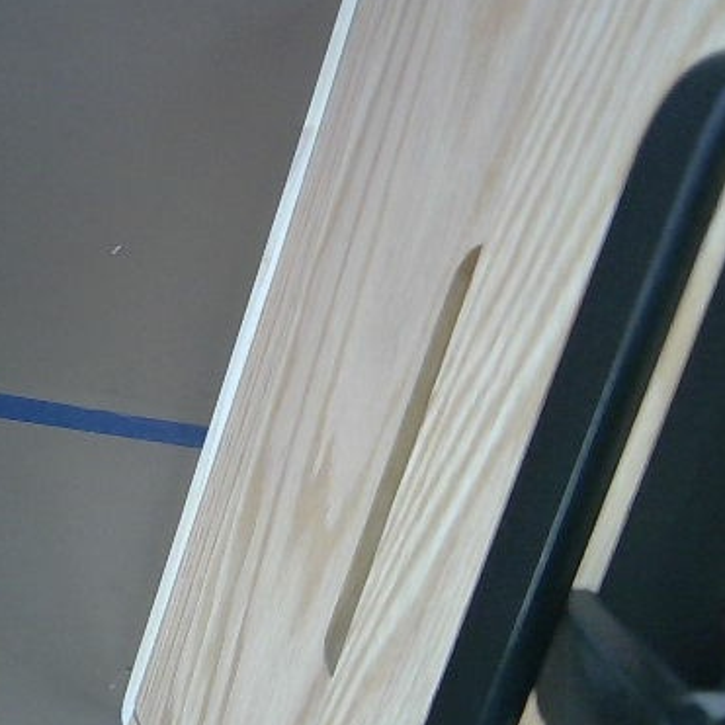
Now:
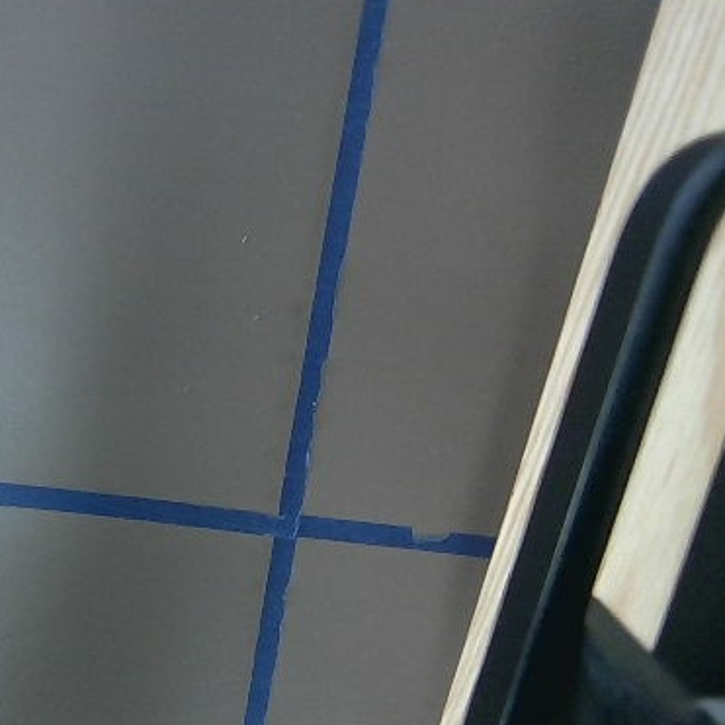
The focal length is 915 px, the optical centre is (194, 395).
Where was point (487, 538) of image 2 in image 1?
[39, 401]
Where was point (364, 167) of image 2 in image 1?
out of view
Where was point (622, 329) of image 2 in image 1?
moved
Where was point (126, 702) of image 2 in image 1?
out of view
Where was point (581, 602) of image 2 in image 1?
on the gripper
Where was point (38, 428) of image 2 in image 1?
out of view
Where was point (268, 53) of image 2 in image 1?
out of view
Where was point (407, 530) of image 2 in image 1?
out of view
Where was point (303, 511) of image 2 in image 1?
out of view
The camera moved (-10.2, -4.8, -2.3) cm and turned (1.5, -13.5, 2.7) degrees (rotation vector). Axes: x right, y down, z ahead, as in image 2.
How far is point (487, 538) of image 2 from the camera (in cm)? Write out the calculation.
In image 1: (39, 401)
Lens distortion: small
Corrected for the turn = (39, 401) rotated by (-1.5, 13.5, -2.7) degrees = (257, 427)
Disparity in x = 257 − 487 = -230 px
Pixels from centre = 257 − 194 = 63 px
Depth = (focal length × move right − pixels from centre × move ahead) / disparity = (915 × (-10.2) − 63 × (-2.3)) / (-230) = (-9333 − (-144.9)) / (-230) = -9188.1 / (-230) = 39.9 cm
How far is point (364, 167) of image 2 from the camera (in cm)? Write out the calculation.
In image 1: out of view, so can't triangulate
Depth ≈ 36.3 cm
